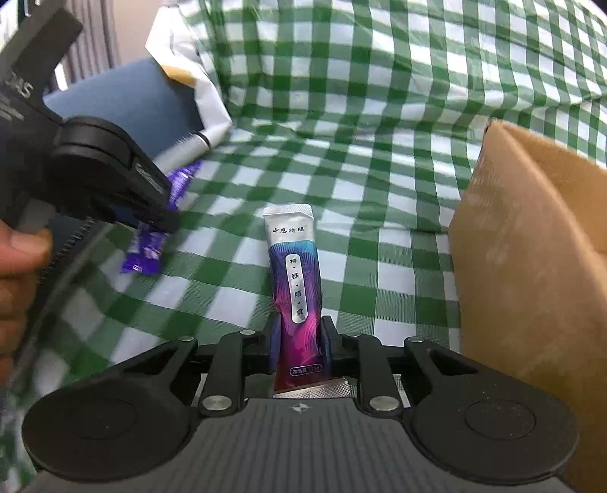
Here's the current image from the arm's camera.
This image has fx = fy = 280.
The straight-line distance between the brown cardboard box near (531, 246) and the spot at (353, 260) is 15.3 centimeters.
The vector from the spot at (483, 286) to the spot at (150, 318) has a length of 25.0 centimeters.
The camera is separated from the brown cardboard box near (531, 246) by 11.5 centimeters.
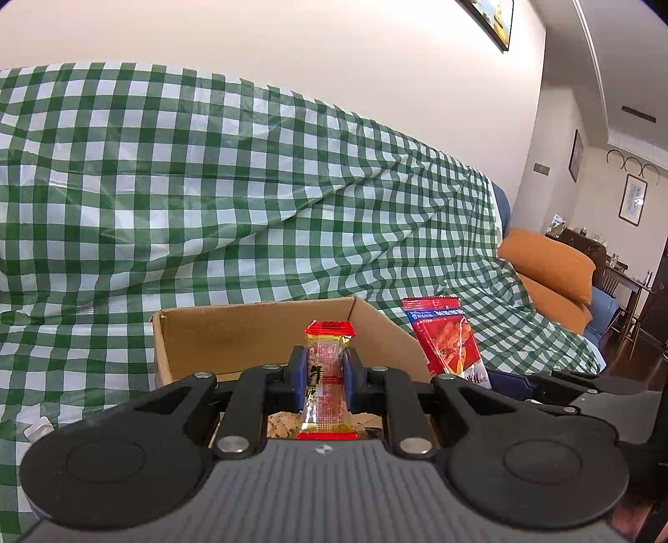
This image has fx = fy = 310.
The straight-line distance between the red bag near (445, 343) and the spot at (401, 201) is 64.9 centimeters.
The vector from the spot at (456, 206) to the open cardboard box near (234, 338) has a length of 92.3 centimeters.
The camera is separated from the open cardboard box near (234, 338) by 35.8 centimeters.
